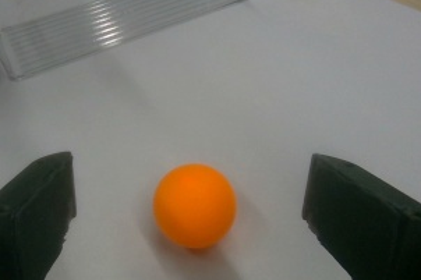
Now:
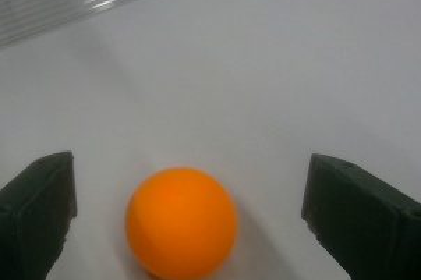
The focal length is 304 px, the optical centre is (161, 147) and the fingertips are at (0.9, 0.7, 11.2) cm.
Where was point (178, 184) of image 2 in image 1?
[193, 176]
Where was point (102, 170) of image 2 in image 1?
[127, 172]
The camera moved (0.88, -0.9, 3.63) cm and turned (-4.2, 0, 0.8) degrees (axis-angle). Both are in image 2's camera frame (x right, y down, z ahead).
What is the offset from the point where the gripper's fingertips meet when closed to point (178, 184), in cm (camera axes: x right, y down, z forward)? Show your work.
Same point in image 1: (193, 176)
Lens distortion: small
Corrected for the turn = (193, 176) rotated by (4.2, 0, -0.8) degrees = (193, 153)
Parallax in y = 153 - 184 = -31 px
Pixels from centre = 153 - 147 = 6 px
Depth = (focal length * move down - pixels from centre * move ahead) / parallax = (304 * (-0.9) - 6 * 3.63) / (-31) = (-273.6 - 21.78) / (-31) = -295.38 / (-31) = 9.5 cm
Right of the camera = (x - centre x) * depth / focal length = (178 - 161) * 9.5 / 304 = 0.5 cm
Down from the camera = (y - centre y) * depth / focal length = (184 - 147) * 9.5 / 304 = 1.2 cm
From the fingertips = (right, down, depth) - fingertips = (0.5, 1.2, 9.5) - (0.9, 0.7, 11.2) = (-0.4, 0.5, -1.7) cm
Is that point where the fingertips would close? yes
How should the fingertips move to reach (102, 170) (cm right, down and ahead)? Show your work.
Same point in image 1: (127, 172)
Lens distortion: small
Corrected for the turn = (127, 172) rotated by (4.2, 0, -0.8) degrees = (127, 150)
Parallax in x = 127 - 102 = 25 px
Pixels from centre = 127 - 161 = -34 px
Depth = (focal length * move right - pixels from centre * move ahead) / parallax = (304 * 0.88 - (-34) * 3.63) / 25 = (267.52 - (-123.42)) / 25 = 390.94 / 25 = 15.6 cm
Right of the camera = (x - centre x) * depth / focal length = (102 - 161) * 15.6 / 304 = -3.0 cm
Down from the camera = (y - centre y) * depth / focal length = (170 - 147) * 15.6 / 304 = 1.2 cm
From the fingertips = (right, down, depth) - fingertips = (-3.0, 1.2, 15.6) - (0.9, 0.7, 11.2) = (-3.9, 0.5, 4.4) cm
Is that point where the fingertips would close? no
